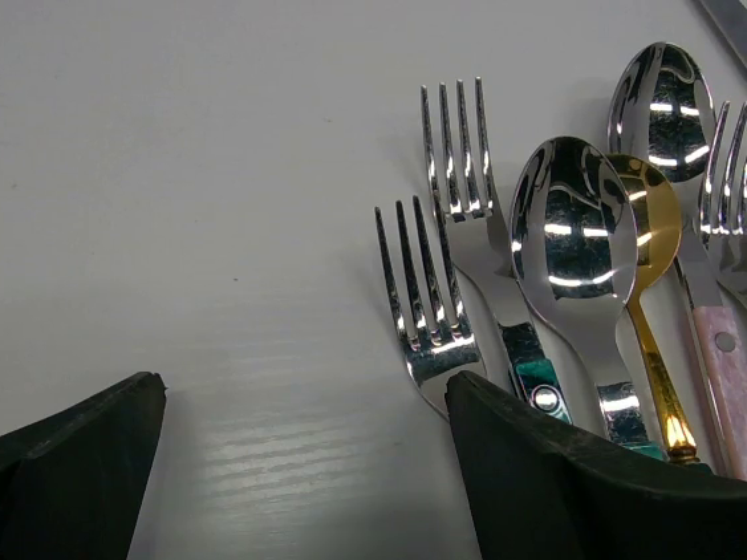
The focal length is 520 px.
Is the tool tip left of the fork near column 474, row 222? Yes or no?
Yes.
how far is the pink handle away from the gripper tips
129 mm.
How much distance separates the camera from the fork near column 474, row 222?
179 mm.
